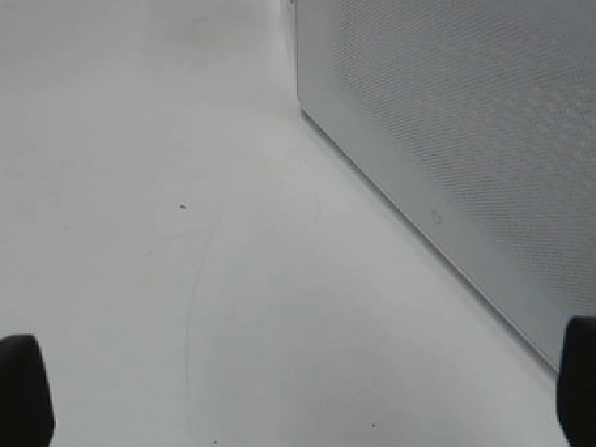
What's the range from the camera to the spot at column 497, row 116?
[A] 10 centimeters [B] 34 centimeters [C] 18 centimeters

B

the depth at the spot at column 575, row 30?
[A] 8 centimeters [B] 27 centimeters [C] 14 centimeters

B

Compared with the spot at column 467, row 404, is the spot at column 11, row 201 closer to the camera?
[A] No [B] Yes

A

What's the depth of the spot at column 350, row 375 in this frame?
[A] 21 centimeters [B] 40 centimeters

B

